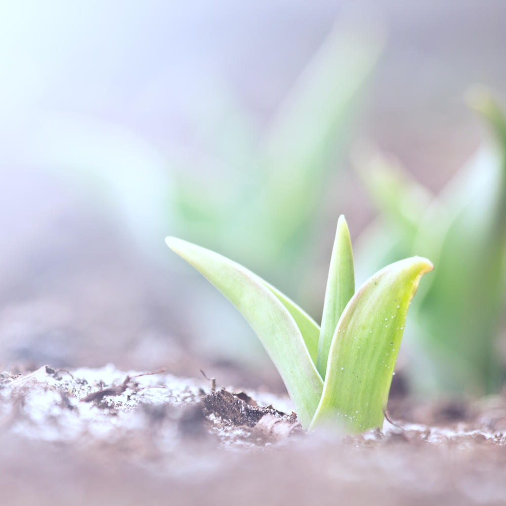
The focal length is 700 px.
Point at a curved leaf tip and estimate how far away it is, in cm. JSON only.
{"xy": [369, 347], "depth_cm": 15.9}
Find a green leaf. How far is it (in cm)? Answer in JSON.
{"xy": [262, 322], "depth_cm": 16.4}
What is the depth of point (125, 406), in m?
0.163
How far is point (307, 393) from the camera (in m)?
0.164
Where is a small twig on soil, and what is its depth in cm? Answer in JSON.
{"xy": [116, 389], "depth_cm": 16.8}
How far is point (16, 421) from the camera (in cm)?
14.9
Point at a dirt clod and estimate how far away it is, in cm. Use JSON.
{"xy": [237, 408], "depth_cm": 16.9}
